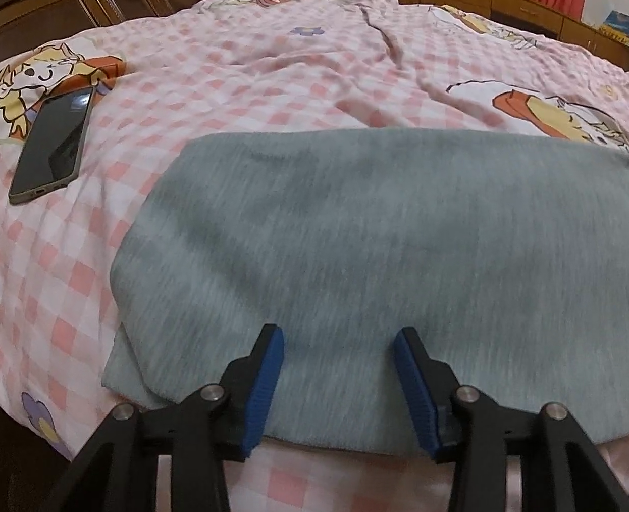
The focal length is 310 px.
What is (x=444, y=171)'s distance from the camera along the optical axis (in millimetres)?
140

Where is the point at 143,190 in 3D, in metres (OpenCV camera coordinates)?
(-0.096, -0.036, 0.151)

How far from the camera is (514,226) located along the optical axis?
0.407 ft

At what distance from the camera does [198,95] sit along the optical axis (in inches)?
10.33

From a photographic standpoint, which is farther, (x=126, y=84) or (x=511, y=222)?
(x=126, y=84)

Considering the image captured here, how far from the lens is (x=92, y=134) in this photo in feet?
0.733

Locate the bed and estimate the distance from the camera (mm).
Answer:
(299, 60), 342 mm

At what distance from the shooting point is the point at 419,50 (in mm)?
371

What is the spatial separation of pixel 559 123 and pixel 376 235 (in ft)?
0.989

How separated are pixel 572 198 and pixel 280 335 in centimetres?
17.0

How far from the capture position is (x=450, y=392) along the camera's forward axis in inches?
2.96

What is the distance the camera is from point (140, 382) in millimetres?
107

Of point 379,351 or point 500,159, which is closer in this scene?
point 379,351

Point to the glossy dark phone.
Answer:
(51, 146)

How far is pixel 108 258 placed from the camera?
0.132 meters

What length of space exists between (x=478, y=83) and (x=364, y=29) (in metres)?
0.228

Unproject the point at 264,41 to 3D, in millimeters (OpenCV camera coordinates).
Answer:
(-77, -304, 361)

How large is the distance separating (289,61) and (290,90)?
0.113m

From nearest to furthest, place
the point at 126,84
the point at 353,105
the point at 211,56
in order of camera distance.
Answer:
the point at 353,105, the point at 126,84, the point at 211,56
